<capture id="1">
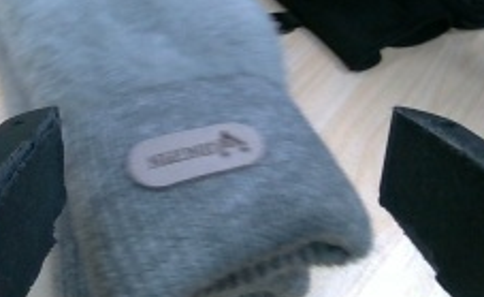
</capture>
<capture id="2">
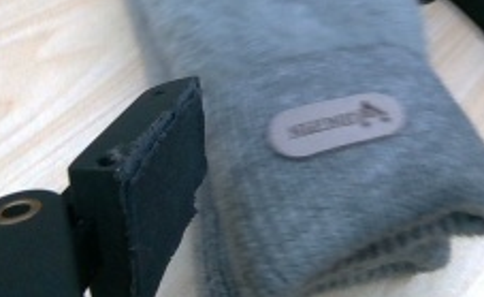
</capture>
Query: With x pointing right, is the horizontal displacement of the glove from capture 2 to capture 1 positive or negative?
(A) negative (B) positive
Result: (A)
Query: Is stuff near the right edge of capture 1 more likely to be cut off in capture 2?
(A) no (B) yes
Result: (B)
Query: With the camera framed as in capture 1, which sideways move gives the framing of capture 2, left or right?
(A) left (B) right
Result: (A)
